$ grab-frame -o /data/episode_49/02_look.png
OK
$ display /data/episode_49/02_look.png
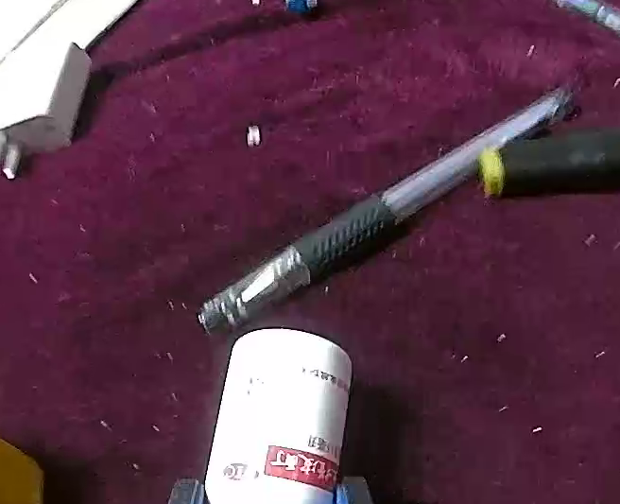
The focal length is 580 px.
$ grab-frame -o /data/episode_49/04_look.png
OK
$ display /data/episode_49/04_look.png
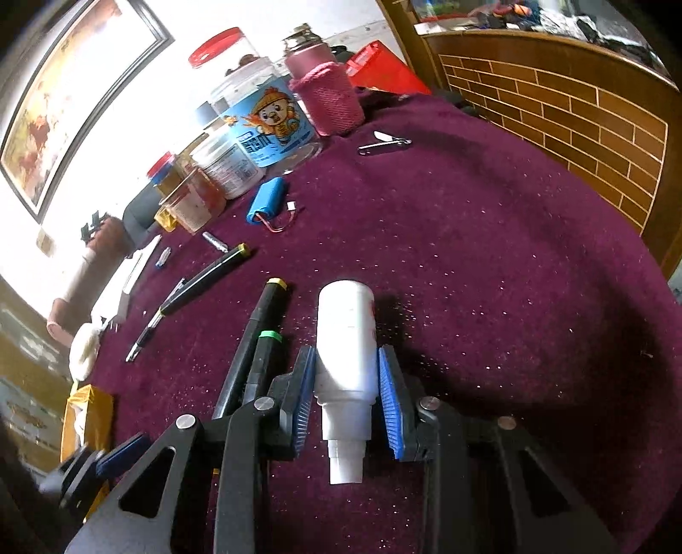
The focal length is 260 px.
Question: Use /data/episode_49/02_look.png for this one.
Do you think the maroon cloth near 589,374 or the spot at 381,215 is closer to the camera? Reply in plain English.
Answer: Of the maroon cloth near 589,374 and the spot at 381,215, the lower depth value goes to the maroon cloth near 589,374.

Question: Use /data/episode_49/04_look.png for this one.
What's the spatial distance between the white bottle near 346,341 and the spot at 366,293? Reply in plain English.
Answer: The spot at 366,293 lies at a distance from the white bottle near 346,341 of about 0.030 m.

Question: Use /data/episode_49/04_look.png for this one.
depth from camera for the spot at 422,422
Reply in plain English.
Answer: The spot at 422,422 appears at a camera distance of 0.072 m.

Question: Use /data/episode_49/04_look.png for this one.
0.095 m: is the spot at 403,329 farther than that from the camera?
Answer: yes

